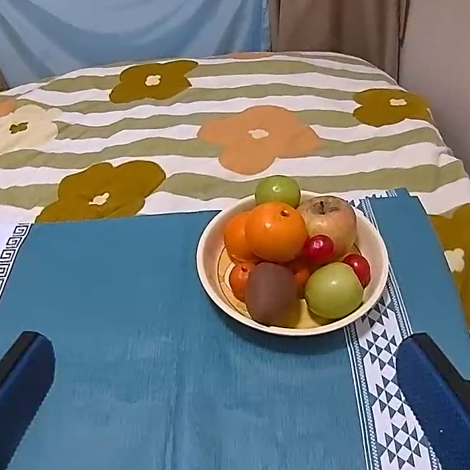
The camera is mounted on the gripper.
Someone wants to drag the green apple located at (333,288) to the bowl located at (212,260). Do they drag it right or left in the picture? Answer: Left
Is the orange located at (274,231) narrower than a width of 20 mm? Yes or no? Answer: No
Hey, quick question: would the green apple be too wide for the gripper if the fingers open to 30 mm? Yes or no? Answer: Yes
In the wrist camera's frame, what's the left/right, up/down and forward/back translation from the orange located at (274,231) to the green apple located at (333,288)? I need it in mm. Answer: Right: 53 mm; down: 52 mm; back: 12 mm
